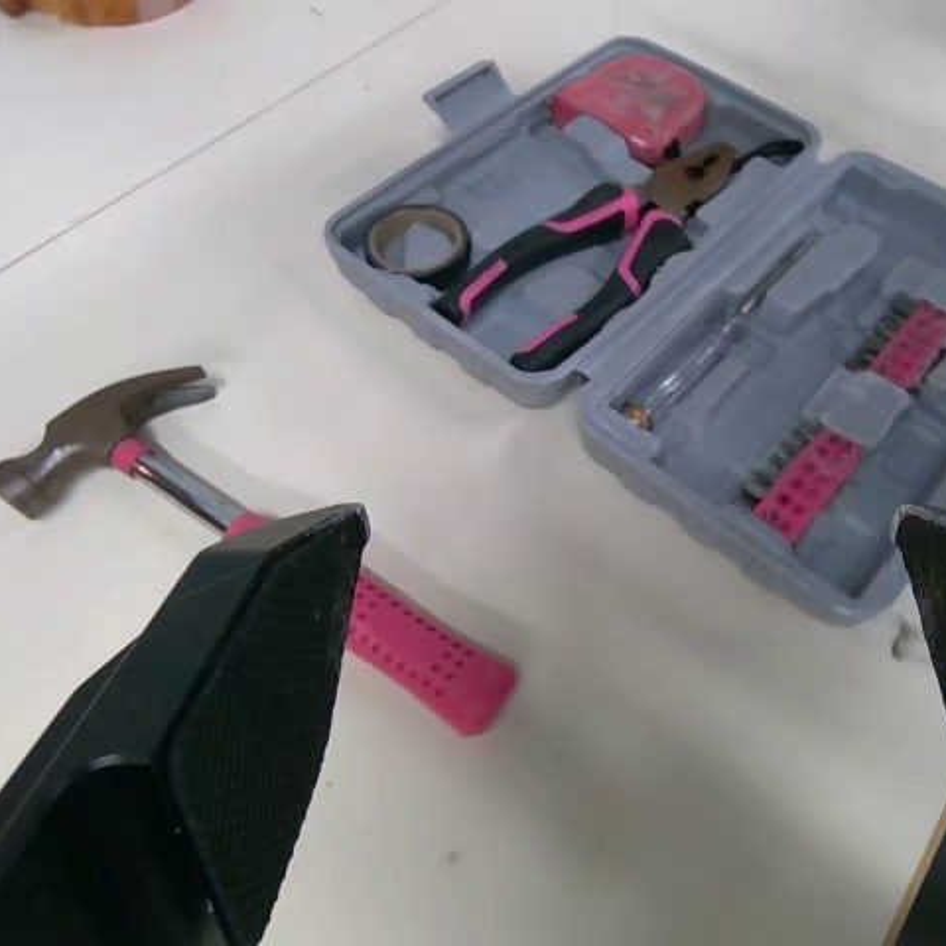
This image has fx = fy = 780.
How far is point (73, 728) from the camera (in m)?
0.058
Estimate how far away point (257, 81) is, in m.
0.383
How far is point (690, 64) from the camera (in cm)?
37.0
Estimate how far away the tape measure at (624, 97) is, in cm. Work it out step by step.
Physical size ≈ 6.2 cm
Edges: (579, 77), (699, 131)
Size in the image = sqrt((699 - 579)^2 + (131 - 77)^2) = 132 px
Distance from the camera = focal length * physical size / size in the image = 780 * 6.2 / 132 = 36.6 cm
